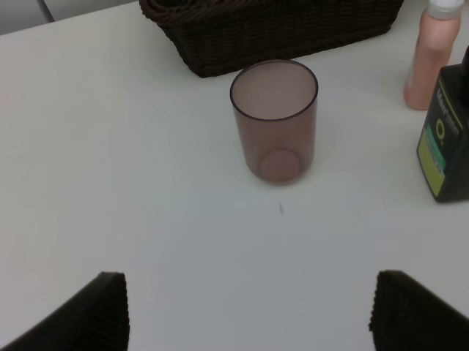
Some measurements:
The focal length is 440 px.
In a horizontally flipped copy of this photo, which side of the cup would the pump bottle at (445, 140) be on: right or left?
left
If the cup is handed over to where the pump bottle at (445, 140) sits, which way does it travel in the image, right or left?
right
